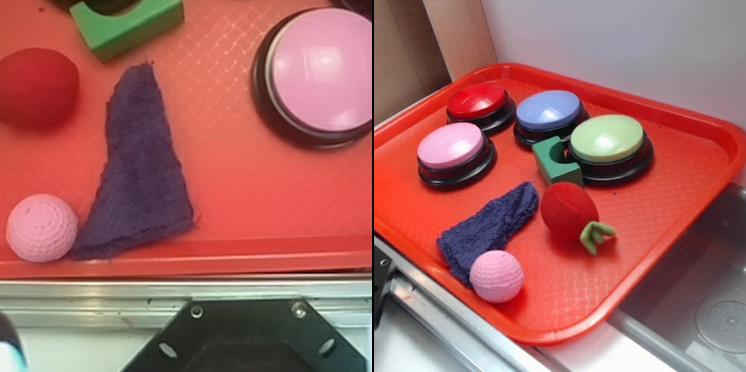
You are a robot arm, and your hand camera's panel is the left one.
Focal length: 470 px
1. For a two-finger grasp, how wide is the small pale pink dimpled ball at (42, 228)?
3.9 centimetres
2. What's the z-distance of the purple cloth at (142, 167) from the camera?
27.9 centimetres
